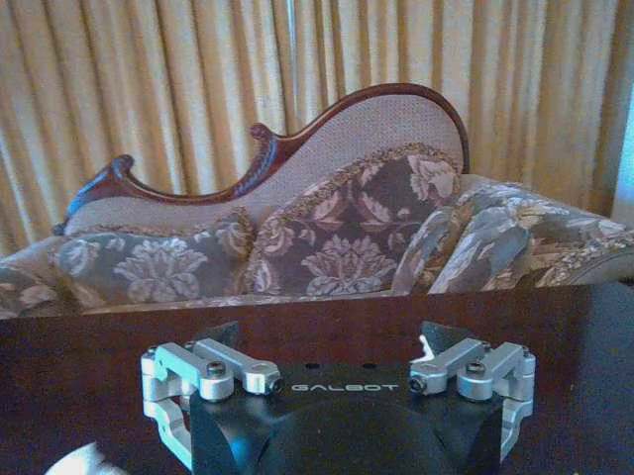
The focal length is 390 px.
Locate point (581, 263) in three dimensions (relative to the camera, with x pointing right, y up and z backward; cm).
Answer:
(51.0, -4.6, -72.9)

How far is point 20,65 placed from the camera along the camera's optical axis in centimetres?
189.6

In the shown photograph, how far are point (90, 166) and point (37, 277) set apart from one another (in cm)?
97.7

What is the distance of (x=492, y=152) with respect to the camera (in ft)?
6.854

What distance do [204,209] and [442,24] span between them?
4.764 feet

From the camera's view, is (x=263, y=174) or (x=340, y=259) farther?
(x=263, y=174)

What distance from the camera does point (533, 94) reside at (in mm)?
1957

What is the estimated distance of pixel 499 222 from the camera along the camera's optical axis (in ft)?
2.735

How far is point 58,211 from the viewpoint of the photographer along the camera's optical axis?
2139 mm

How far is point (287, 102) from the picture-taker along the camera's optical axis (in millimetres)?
1938

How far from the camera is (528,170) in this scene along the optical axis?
80.76 inches

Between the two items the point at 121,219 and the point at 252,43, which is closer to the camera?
the point at 121,219

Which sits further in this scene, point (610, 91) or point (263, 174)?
point (610, 91)

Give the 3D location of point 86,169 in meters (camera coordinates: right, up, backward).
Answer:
(-1.219, 0.377, -2.069)

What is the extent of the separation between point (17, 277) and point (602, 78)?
2666 millimetres

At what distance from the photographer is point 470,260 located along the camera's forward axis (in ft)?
2.658

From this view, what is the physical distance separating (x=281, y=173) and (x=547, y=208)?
0.924 m

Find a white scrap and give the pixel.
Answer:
[427, 348]
